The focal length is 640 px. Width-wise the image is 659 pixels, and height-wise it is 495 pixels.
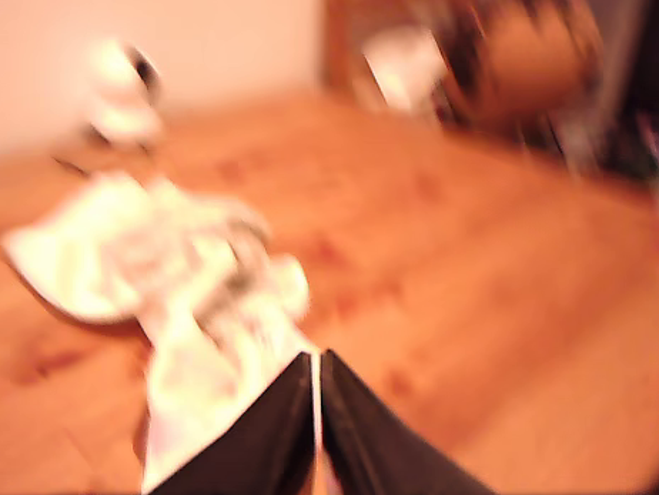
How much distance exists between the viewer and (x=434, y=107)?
109.1cm

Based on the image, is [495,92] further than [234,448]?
Yes

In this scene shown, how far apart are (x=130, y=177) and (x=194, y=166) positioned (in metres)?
0.079

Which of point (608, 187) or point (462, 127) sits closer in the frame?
point (608, 187)

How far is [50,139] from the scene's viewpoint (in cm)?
81.7

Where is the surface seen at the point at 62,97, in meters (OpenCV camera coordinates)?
(-0.340, -0.191, 0.805)

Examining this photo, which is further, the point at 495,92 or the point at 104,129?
the point at 495,92

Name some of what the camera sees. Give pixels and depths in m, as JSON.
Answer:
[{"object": "towel", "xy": [170, 273], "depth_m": 0.472}]

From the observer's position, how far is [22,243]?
1.864 ft

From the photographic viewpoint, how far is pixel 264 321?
1.622ft

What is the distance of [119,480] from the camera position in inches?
15.00

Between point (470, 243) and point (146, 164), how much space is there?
393 millimetres

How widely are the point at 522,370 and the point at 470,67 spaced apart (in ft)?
2.179

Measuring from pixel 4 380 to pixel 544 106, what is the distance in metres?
0.849

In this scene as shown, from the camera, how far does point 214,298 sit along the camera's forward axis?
461 millimetres

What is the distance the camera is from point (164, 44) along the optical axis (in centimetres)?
87.3

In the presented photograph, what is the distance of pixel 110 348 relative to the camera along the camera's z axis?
0.481m

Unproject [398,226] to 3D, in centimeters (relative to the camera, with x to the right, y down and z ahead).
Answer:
(7.1, -2.2, 66.7)
